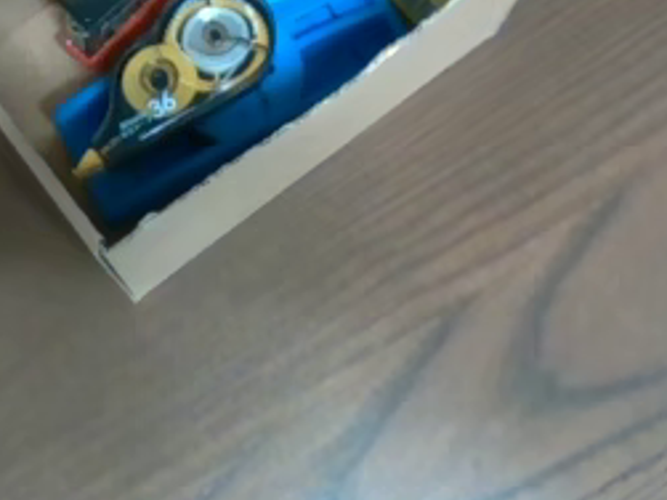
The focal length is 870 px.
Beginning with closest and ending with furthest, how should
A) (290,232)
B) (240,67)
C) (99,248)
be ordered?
(99,248), (240,67), (290,232)

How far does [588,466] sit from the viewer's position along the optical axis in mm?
352

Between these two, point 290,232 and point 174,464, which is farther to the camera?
point 290,232

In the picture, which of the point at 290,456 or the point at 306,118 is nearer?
the point at 306,118

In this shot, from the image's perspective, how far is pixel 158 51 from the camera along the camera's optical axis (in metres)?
0.33

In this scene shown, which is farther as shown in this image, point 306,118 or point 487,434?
point 487,434

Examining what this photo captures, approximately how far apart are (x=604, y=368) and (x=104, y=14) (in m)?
0.24

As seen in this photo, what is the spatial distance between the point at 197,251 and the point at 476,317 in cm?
11.6

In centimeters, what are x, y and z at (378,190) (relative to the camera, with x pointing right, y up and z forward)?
(1.7, 2.5, 36.8)

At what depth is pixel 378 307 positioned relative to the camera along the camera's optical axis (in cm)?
35.7

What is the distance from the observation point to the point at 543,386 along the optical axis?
0.36m

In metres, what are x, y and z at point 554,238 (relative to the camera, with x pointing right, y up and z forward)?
(0.088, 0.004, 0.371)

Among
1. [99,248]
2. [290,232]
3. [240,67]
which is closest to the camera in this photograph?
[99,248]

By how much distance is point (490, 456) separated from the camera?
1.145ft

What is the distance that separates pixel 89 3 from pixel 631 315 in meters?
0.25

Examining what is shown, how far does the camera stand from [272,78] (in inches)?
13.43

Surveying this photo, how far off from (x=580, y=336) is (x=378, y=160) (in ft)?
0.35

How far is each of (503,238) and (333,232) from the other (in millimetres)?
69

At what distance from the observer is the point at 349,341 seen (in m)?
0.35

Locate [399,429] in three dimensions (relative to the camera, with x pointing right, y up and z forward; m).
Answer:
(0.025, -0.071, 0.347)

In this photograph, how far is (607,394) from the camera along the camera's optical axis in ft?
1.18

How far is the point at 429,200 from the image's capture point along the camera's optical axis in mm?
369

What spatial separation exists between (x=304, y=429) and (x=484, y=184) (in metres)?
0.13
